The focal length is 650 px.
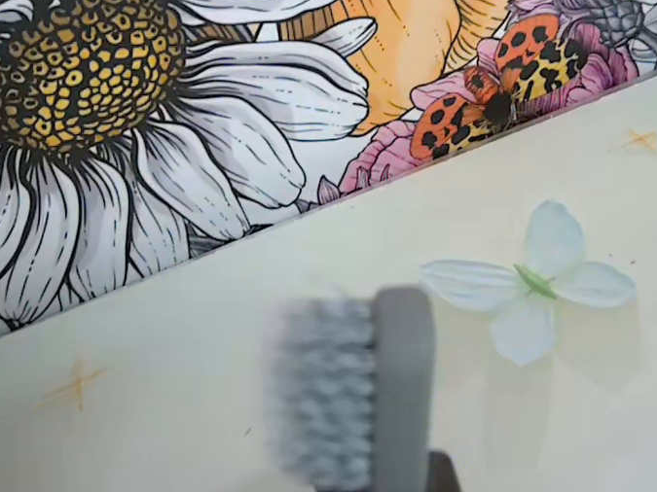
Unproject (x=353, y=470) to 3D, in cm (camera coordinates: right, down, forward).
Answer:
(0.4, 2.4, 8.3)

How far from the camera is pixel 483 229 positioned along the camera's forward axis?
1.327ft

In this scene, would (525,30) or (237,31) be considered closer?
(237,31)

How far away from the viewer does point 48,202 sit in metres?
0.385

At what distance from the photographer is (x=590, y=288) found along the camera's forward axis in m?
0.364

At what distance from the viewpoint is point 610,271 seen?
368 mm

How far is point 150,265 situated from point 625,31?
38.4 cm

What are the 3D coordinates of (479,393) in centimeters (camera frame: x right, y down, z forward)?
(7.7, 6.6, 33.4)

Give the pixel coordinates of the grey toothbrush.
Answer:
(399, 374)

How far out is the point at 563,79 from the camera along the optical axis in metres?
0.480

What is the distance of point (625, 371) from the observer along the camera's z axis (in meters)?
0.328

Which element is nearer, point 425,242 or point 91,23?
point 91,23

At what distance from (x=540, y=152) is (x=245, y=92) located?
208 mm

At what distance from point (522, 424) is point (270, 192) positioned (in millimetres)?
210

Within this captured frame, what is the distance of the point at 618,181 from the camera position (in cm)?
41.4

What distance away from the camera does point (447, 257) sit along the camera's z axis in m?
0.395

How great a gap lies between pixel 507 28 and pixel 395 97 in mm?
92
